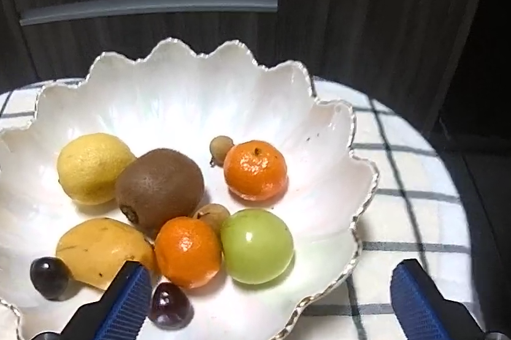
Find the green apple in the image. Is the white scalloped bowl seen at (173, 98) to the right or left of it? Return JSON.
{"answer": "left"}
Against the green apple, is the white scalloped bowl seen at (173, 98) nearer to or farther from the camera? Reply closer or farther. Return JSON.
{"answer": "farther"}
Is the green apple positioned on the right or on the left of the dark cherry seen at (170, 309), as seen in the image? Return JSON.
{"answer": "right"}
Is the green apple narrower than 10 centimetres or not? Return JSON.
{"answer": true}
